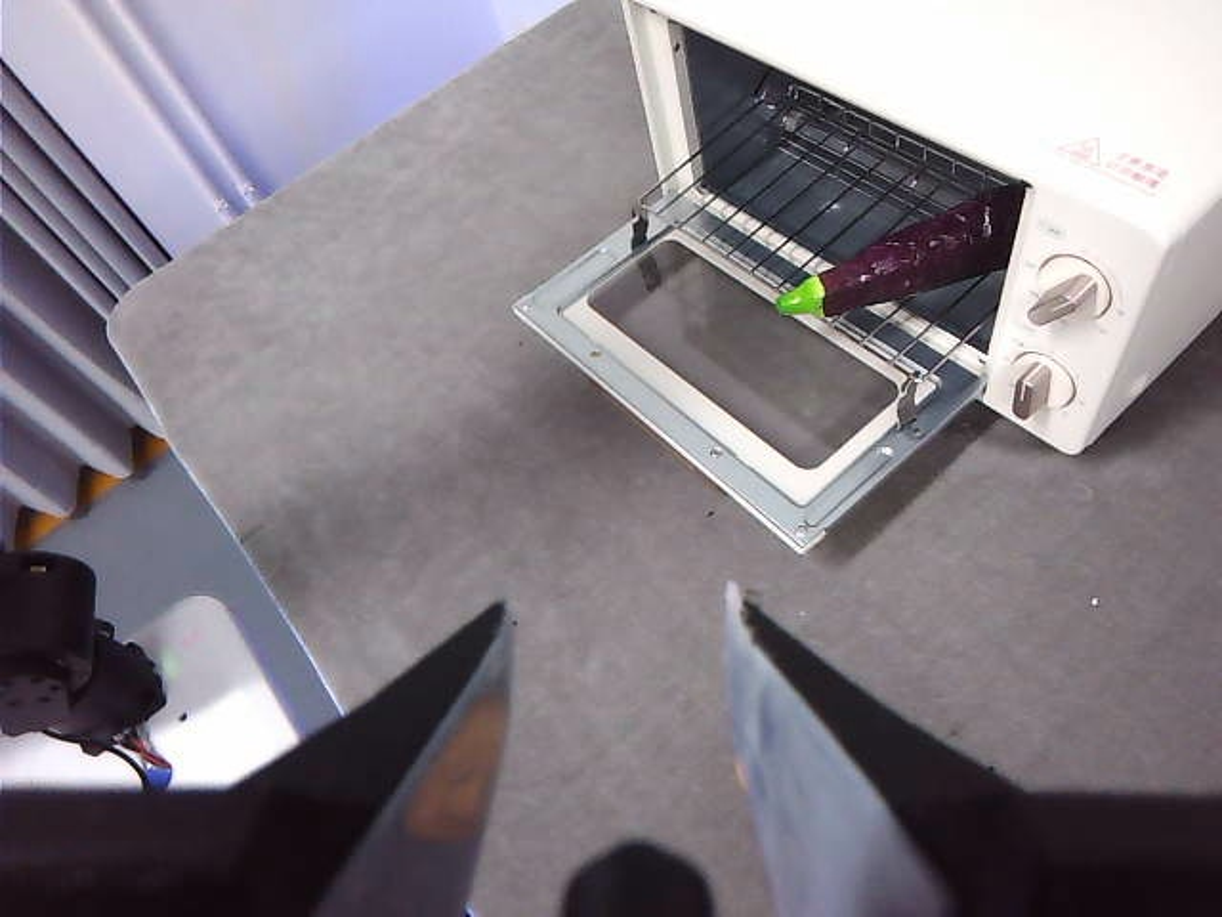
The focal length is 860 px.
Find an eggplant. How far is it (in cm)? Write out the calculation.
Location: (961, 243)
Edges: (894, 231), (920, 291)
Size in pixels = √((920 − 894)² + (291 − 231)²) = 65 px
True size ≈ 3.8 cm
Distance = focal length × true size / size in pixels = 860 × 3.8 / 65 = 50.3 cm
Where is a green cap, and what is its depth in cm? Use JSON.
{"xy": [804, 300], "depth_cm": 51.7}
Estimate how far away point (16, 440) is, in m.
1.526
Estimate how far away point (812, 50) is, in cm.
46.4
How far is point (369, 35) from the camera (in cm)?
138.5
